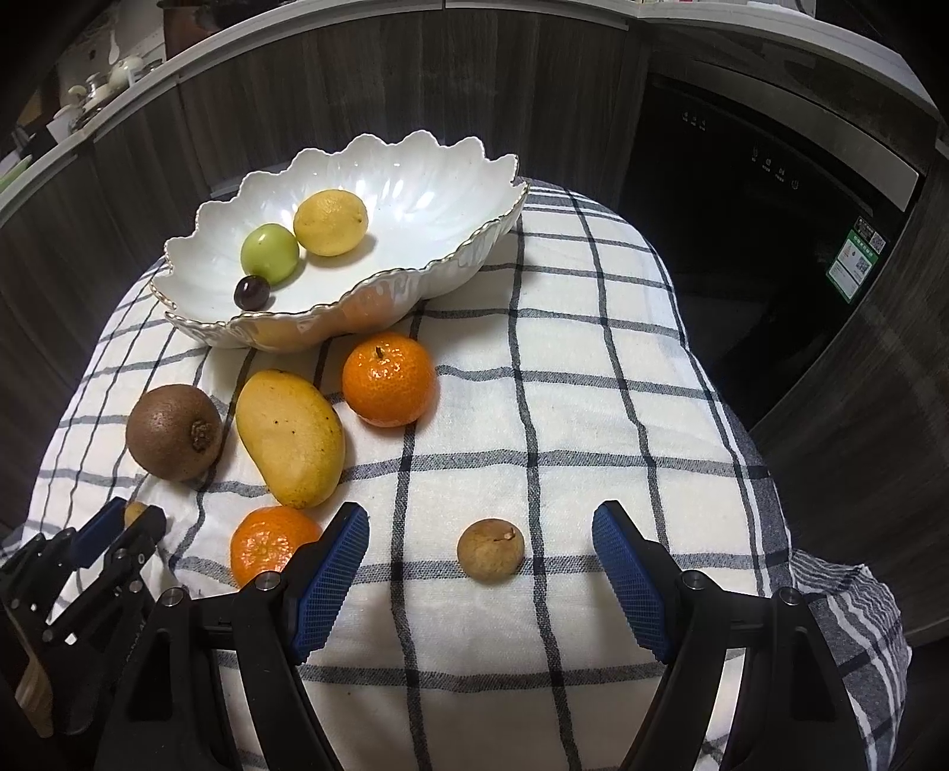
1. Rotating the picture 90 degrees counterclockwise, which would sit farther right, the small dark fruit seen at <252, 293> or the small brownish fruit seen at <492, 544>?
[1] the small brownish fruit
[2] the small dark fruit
[1] the small brownish fruit
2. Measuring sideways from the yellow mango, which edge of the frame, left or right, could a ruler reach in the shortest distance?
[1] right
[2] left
[2] left
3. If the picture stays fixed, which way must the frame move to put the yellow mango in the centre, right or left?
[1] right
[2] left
[2] left
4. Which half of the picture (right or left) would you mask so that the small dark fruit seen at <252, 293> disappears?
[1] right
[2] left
[2] left
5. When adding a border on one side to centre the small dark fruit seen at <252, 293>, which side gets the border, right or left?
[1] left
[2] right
[1] left
